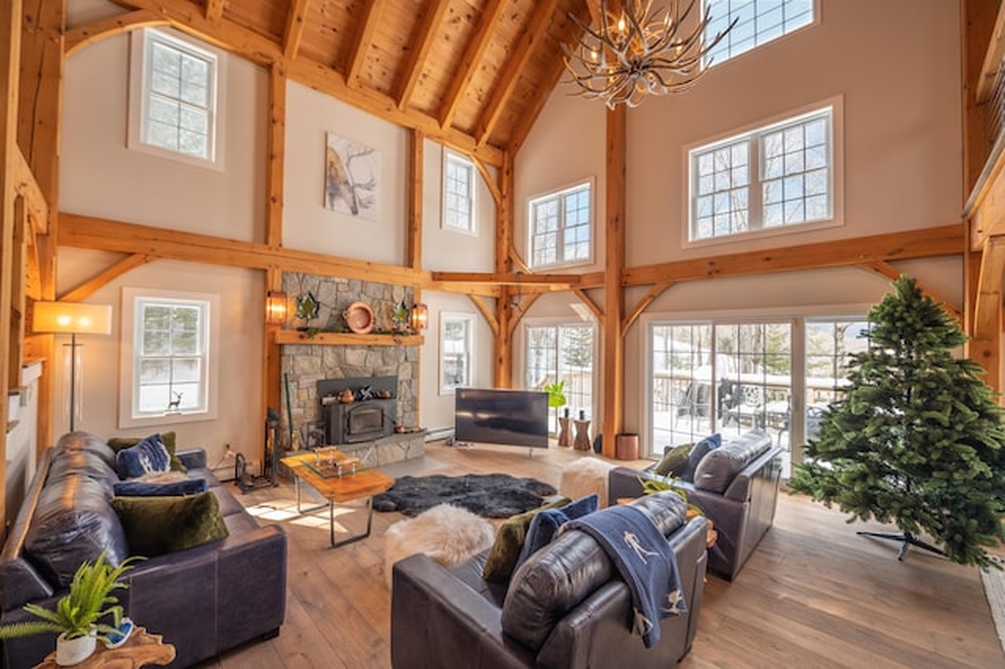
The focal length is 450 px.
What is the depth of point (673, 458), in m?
3.891
